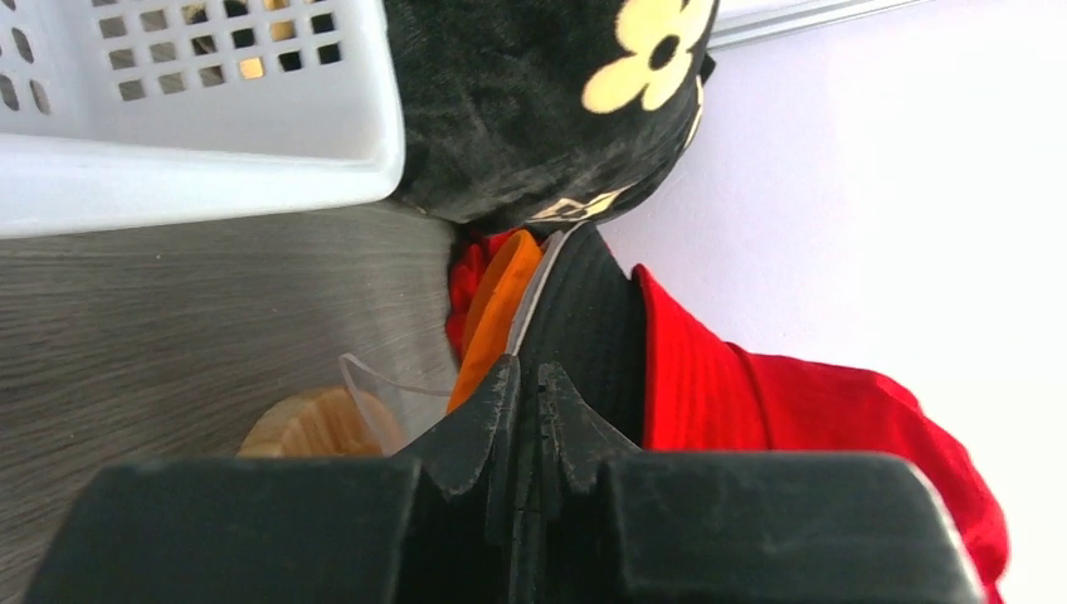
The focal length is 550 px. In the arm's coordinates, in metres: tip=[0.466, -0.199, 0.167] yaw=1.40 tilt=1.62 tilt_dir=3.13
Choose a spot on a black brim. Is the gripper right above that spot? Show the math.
Black brim: pixel (585, 327)
Where the gripper would land: (96, 460)
Error right in the image ≈ 0.011 m
Error up in the image ≈ 0.024 m
Image right, in the arm's axes = (cos(yaw), sin(yaw)) = (cos(1.40), sin(1.40)) = (0.170, 0.985)
Image up, in the arm's axes = (-sin(yaw), cos(yaw)) = (-0.985, 0.170)
Move = error right × image right + error up × image up = 0.011 × (0.170, 0.985) + 0.024 × (-0.985, 0.170) = (-0.022, 0.015) m
New position = tip + move = (0.466, -0.199) + (-0.022, 0.015) = (0.444, -0.184) m
Length of the move = √((-0.022)² + 0.015²) = 0.027 m
Lined up (within 0.02 m)? 0.027 ≥ 0.02, so no
